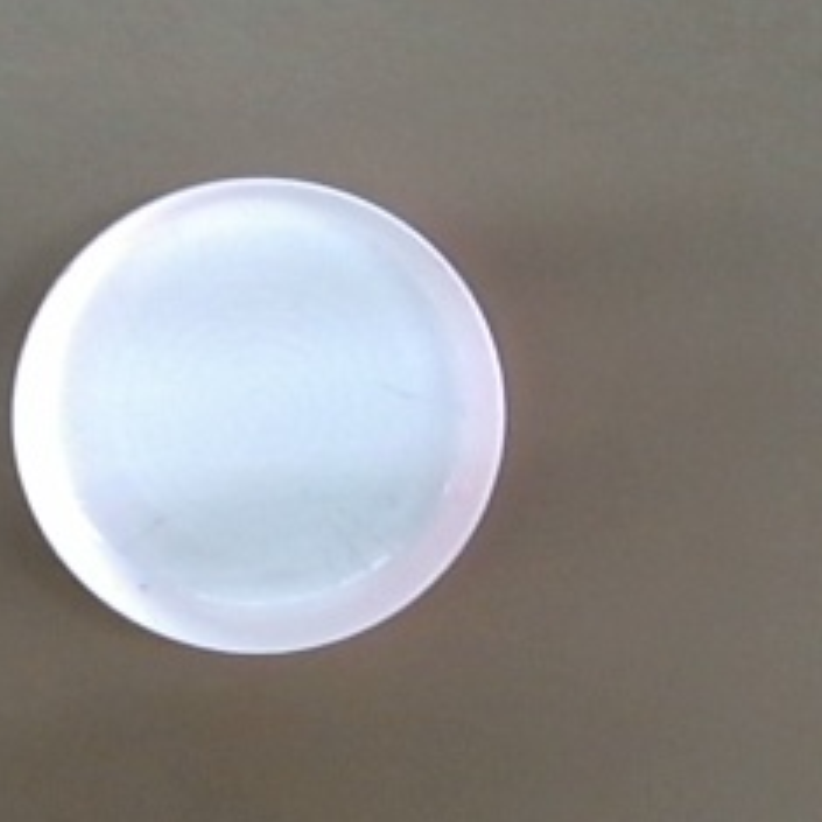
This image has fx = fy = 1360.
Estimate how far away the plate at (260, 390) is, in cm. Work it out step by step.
Real span ≈ 18.5 cm
Edges: (12, 416), (501, 416)
Span in pixels = 501 - 12 = 489 px
Distance from the camera = focal length × real span / span in pixels = 1360 × 18.5 / 489 = 51.5 cm
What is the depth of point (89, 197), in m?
0.508
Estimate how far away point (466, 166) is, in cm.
50.5
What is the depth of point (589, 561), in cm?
54.7
